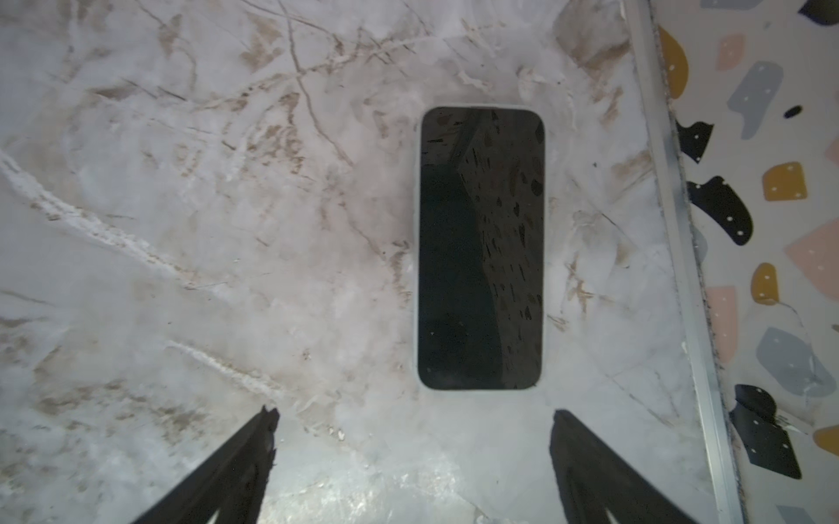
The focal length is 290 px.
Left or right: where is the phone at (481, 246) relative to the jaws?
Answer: Right.
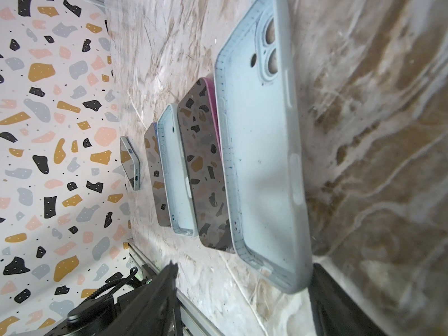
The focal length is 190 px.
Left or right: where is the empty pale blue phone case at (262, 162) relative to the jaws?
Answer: Right.
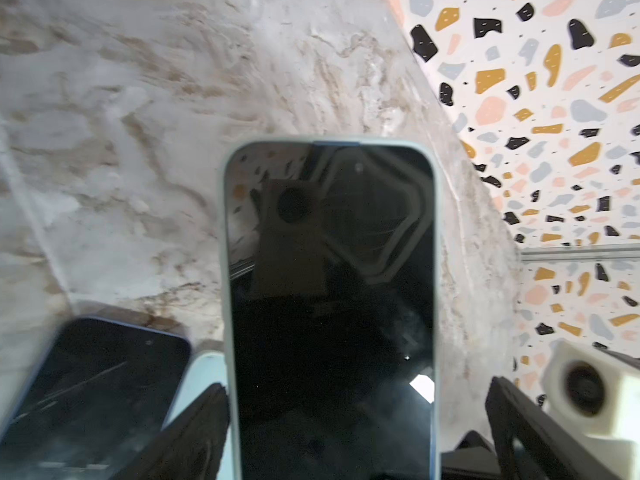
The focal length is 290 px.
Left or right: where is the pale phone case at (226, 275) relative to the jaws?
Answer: Left.
